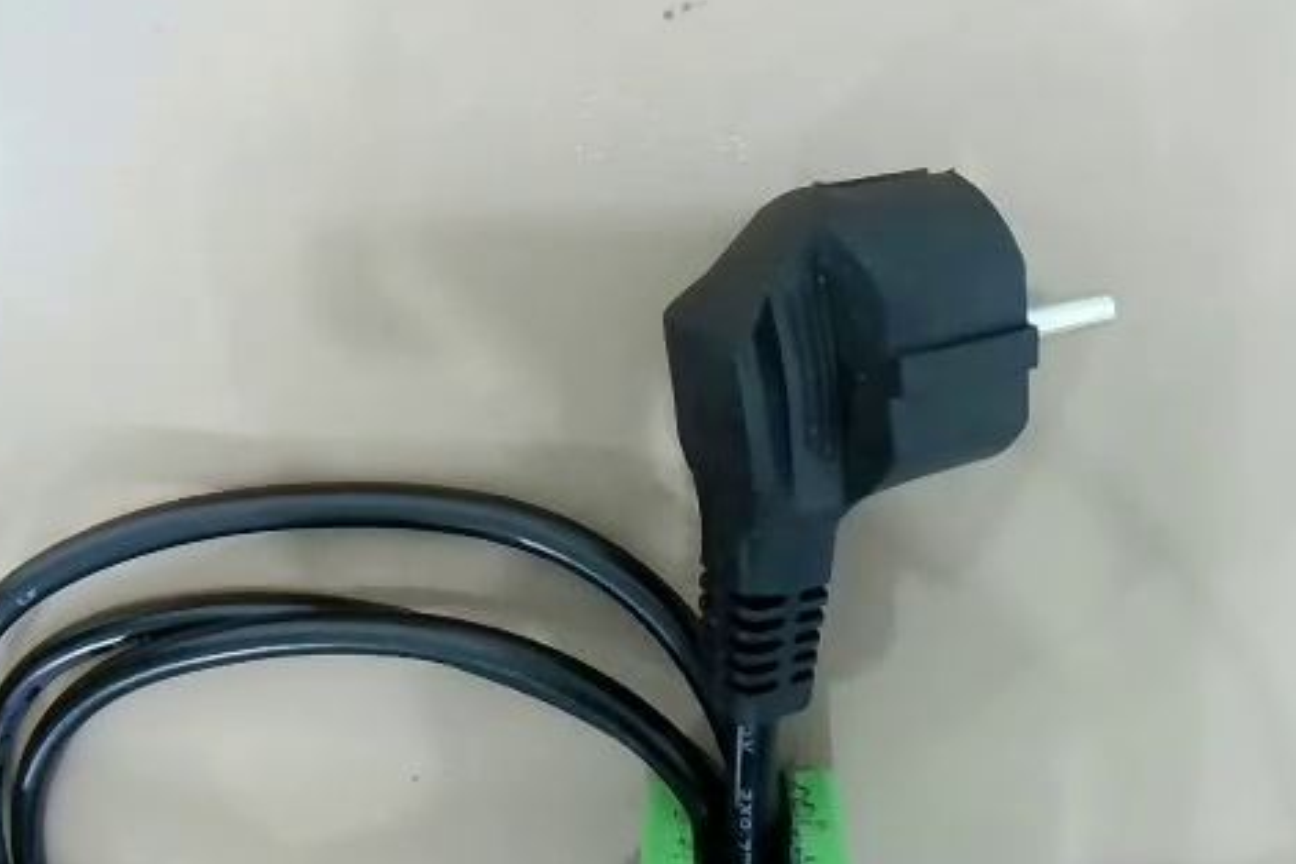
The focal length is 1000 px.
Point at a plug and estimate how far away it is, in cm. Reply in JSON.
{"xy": [851, 353], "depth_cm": 10.8}
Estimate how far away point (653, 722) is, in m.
0.151
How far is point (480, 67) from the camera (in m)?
0.122
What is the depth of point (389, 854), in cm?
16.2
